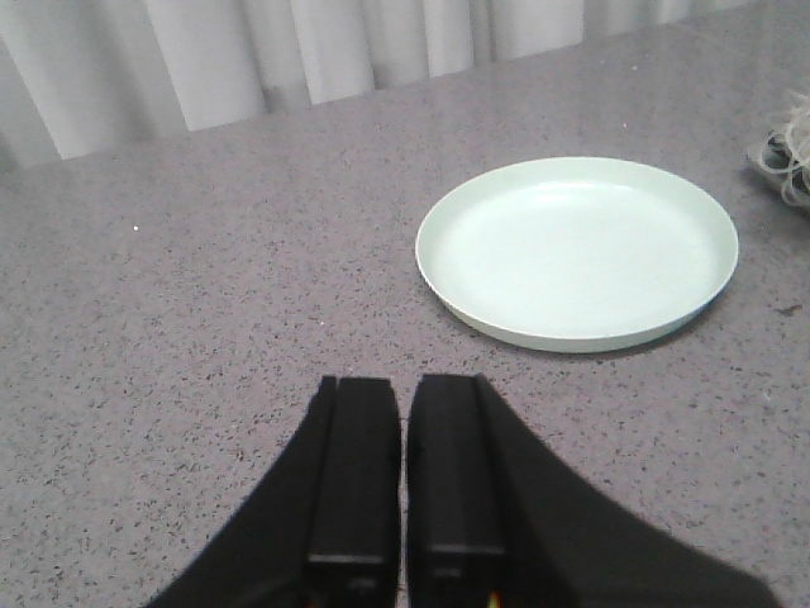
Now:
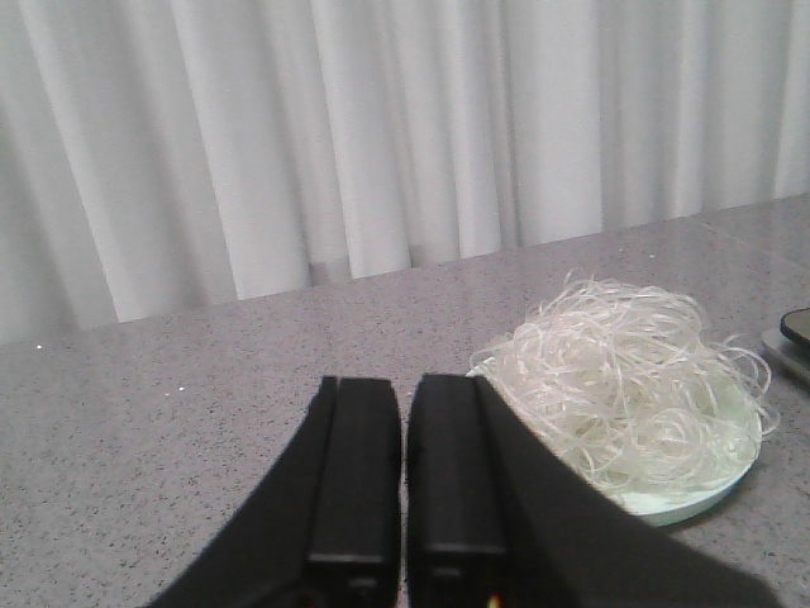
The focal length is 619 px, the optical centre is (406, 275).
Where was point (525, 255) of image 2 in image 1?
[499, 71]
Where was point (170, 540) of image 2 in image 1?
[139, 380]
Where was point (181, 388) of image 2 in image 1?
[136, 227]
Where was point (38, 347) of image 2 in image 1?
out of view
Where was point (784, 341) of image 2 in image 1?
[768, 155]
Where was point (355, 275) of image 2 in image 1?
[314, 100]
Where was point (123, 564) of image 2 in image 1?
[93, 405]
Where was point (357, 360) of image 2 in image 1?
[321, 193]
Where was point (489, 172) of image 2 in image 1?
out of view
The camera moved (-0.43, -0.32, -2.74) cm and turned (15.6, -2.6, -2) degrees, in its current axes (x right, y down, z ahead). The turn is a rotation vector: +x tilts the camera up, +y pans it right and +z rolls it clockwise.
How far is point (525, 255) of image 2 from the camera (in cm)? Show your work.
In image 1: (499, 71)
Lens distortion: small
With the camera's turn undone = (499, 71) rotated by (-15.6, 2.6, 2) degrees = (527, 249)
Shift in y = 249 - 255 = -6 px, too small to triangulate
Depth ≈ 70.4 cm
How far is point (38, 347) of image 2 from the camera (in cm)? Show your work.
In image 1: out of view, so can't triangulate
Depth ≈ 65.3 cm
